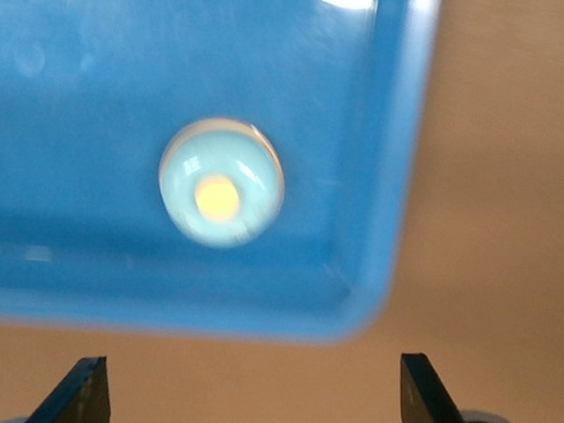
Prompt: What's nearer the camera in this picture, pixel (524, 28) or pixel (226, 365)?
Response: pixel (524, 28)

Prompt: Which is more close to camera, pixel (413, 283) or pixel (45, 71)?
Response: pixel (45, 71)

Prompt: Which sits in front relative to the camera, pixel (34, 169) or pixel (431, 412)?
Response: pixel (431, 412)

